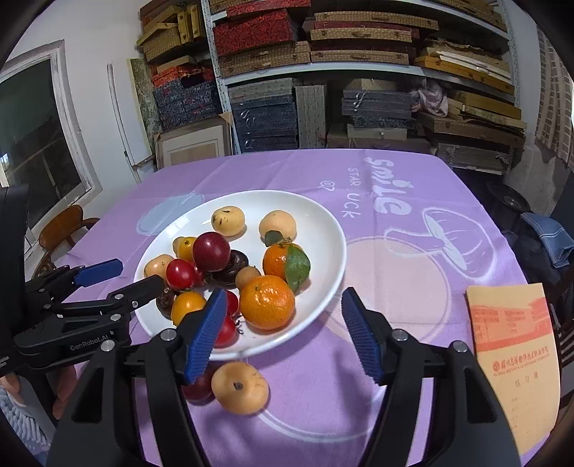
Input: How far does the pale orange round fruit at 266,300 lie from the point of view of this shot?
(a) 168 mm
(b) 93 mm
Output: a
Input: width of the pale orange round fruit at 266,300?
(a) 87 mm
(b) 24 mm
(c) 46 mm
(d) 13 mm
Output: c
Input: Could you tell me the width of the dark red fruit at 212,252?
(a) 38 mm
(b) 173 mm
(c) 81 mm
(d) 370 mm
Output: a
Input: Teleop here, how wide is the pale yellow fruit at 228,221 so I can set the jaws?
(a) 32 mm
(b) 22 mm
(c) 45 mm
Output: c
Input: which is deeper the dark red fruit at 212,252 or the pale yellow fruit at 228,221
(a) the dark red fruit
(b) the pale yellow fruit
Output: b
